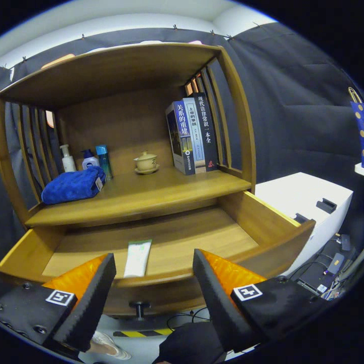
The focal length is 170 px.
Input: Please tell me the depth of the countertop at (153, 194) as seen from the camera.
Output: Approximately 41 centimeters.
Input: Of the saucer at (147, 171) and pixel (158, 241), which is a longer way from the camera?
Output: Probably the saucer at (147, 171).
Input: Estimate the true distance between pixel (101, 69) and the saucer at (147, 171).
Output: They're about 45 centimeters apart.
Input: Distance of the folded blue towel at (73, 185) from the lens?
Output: About 39 centimeters from the camera.
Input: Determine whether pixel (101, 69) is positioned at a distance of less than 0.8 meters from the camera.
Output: Yes
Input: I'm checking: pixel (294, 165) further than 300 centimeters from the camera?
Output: No
